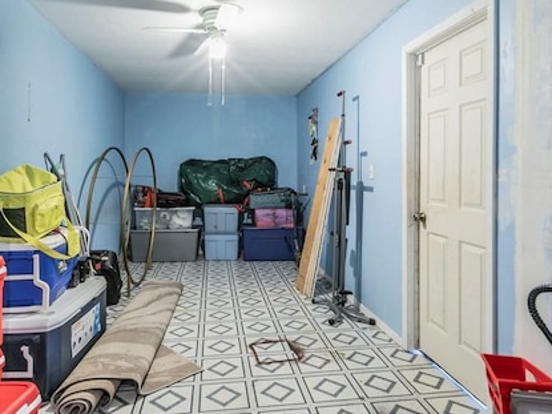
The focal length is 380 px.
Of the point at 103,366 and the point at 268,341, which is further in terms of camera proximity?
the point at 268,341

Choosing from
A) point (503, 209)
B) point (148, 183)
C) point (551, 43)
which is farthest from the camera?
point (148, 183)

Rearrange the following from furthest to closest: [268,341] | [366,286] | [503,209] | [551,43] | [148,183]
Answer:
1. [148,183]
2. [366,286]
3. [268,341]
4. [503,209]
5. [551,43]

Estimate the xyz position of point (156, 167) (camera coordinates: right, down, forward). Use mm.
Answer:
(-1932, -651, 5977)

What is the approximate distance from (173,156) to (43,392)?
4.39 m

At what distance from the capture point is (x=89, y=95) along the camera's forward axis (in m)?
3.87

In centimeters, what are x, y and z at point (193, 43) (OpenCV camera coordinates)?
(-77, -152, 339)

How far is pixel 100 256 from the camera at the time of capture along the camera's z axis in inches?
127

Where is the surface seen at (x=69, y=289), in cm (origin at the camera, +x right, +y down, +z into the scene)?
(-135, 53, 246)

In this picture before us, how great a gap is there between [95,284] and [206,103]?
13.3 feet

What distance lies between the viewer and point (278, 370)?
2460 mm

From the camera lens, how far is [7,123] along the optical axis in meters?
2.27

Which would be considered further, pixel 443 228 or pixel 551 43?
pixel 443 228

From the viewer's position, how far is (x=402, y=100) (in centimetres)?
268

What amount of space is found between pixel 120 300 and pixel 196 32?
8.45ft

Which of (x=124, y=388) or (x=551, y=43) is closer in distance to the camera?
(x=551, y=43)

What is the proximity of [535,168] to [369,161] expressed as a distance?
1.74 metres

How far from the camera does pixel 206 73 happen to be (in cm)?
460

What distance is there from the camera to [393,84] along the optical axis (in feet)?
9.31

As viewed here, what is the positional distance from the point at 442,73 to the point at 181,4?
1824mm

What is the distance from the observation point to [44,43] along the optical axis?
277cm

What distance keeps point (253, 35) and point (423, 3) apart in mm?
1436

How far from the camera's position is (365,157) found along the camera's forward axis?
3.41 metres
